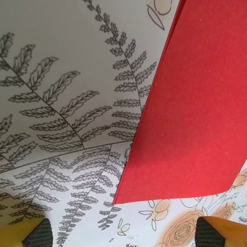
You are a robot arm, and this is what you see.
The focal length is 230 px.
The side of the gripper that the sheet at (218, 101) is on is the right.
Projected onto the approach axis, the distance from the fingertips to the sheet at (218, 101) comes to 39mm.
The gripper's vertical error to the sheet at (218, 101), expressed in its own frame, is 42mm up.
